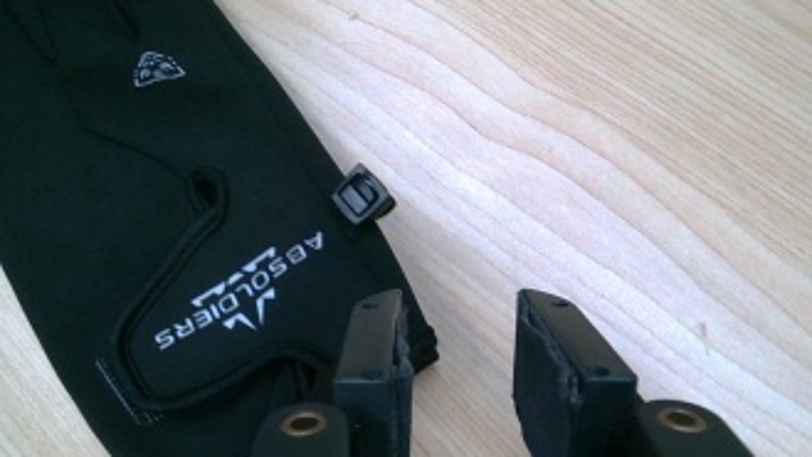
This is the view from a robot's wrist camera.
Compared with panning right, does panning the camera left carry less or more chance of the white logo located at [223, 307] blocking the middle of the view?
More
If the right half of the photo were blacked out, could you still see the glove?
Yes
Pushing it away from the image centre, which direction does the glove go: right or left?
Left
